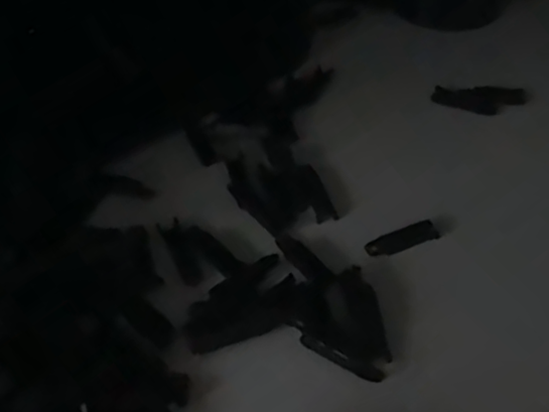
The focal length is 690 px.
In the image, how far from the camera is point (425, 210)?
600 millimetres

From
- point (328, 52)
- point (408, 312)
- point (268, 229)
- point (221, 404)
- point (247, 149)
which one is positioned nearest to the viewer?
point (221, 404)

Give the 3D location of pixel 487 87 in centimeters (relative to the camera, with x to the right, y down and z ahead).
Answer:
(22.2, -12.4, 71.1)

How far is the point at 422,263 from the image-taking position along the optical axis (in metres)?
0.57

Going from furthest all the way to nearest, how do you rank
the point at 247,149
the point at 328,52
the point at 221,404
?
the point at 328,52, the point at 247,149, the point at 221,404

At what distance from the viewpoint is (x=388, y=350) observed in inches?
19.45

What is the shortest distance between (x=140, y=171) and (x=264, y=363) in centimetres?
21.8

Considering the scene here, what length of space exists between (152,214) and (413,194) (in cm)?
22.8

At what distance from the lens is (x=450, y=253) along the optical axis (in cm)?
58.2

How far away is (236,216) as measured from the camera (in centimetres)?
58.3

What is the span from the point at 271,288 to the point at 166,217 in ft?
0.38

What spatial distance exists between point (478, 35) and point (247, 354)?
19.05 inches

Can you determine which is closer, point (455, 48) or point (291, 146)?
point (291, 146)

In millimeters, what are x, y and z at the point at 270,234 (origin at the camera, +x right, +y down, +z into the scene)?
(-3, 23, 571)

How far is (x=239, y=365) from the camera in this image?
1.595 ft

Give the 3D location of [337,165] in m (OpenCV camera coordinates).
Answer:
(0.058, -0.037, 0.626)

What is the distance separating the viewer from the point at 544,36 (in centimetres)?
83.3

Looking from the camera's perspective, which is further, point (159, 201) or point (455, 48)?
point (455, 48)

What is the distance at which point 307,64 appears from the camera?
0.71 metres

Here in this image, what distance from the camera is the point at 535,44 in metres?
0.81

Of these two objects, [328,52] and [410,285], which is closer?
[410,285]

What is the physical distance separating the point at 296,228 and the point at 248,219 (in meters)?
0.04

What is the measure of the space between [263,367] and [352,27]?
0.41 m
